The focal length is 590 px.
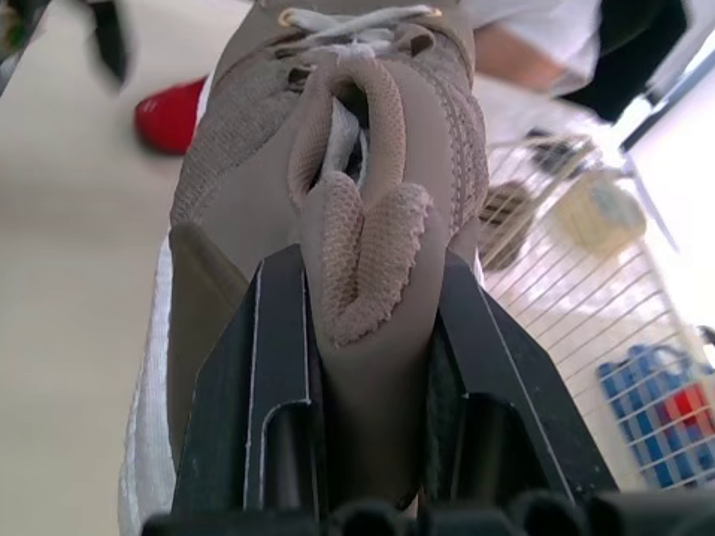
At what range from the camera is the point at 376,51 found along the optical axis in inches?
5.96

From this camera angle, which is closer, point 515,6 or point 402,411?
point 402,411

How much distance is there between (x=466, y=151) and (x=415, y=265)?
4.4 cm

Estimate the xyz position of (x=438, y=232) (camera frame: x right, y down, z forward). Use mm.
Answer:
(10, -4, 73)

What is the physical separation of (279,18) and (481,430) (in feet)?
0.476

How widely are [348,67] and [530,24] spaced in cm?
97.7

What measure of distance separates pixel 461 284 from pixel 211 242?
0.163 feet

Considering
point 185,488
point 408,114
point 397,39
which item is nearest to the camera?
point 185,488

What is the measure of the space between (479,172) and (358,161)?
0.024 metres

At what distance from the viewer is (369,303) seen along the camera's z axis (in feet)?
0.220

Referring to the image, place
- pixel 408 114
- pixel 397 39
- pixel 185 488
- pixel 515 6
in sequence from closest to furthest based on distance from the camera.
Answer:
1. pixel 185 488
2. pixel 408 114
3. pixel 397 39
4. pixel 515 6

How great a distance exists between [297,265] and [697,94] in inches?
50.95

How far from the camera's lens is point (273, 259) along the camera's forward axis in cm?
8.1

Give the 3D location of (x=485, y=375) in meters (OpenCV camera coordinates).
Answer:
(0.013, 0.011, 0.064)

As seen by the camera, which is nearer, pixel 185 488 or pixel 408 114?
pixel 185 488

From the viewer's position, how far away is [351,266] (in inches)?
2.78

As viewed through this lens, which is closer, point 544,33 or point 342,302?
point 342,302

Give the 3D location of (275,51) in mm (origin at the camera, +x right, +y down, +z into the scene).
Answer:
(-23, -60, 157)

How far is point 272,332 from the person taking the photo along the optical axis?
2.59 inches

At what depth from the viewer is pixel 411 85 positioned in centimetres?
9.8

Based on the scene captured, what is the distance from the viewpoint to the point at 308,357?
63mm

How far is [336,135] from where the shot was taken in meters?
0.105

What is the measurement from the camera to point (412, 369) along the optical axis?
69 mm
